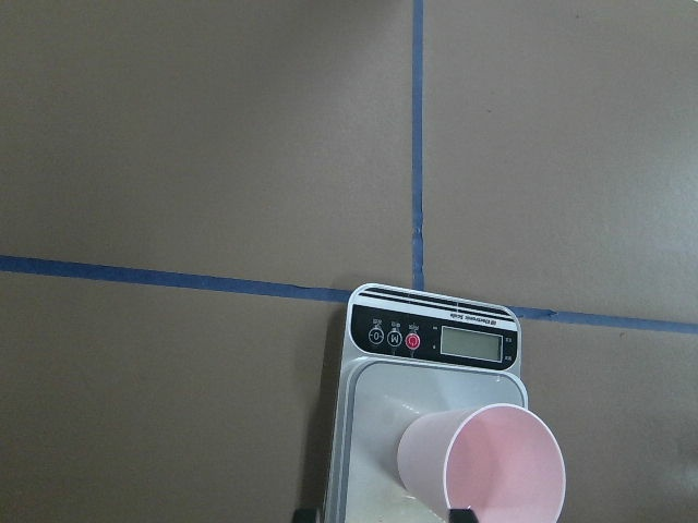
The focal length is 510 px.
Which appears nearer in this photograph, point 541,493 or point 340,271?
point 541,493

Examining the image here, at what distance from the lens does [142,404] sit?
32.8cm

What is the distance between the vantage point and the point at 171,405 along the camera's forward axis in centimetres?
33.4

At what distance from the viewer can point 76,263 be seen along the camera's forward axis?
333 millimetres

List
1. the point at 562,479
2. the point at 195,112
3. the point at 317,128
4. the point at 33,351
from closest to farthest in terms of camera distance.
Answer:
the point at 562,479 < the point at 33,351 < the point at 195,112 < the point at 317,128

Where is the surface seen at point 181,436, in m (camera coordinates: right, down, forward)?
(-0.110, 0.113, 0.332)

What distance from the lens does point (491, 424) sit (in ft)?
1.03

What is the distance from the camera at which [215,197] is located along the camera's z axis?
37.1 cm

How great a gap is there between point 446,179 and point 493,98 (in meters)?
0.10

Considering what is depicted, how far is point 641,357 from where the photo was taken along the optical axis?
1.545ft

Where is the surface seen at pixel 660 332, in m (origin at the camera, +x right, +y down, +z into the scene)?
(0.298, 0.066, 0.484)

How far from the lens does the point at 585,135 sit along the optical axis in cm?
50.4

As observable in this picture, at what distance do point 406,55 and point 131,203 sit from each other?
10.55 inches

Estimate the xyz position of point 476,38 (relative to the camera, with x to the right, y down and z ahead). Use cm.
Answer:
(12.0, -21.5, 48.3)

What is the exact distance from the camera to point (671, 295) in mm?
498

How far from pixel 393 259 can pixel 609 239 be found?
229 millimetres

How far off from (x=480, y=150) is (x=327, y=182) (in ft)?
0.49

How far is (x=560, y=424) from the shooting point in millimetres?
428

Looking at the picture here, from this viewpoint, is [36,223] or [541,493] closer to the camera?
[541,493]

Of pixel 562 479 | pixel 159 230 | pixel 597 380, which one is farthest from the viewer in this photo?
pixel 597 380

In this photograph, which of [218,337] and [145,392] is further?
[218,337]

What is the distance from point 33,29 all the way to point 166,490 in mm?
328

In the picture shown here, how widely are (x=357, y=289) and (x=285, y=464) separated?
0.13 meters
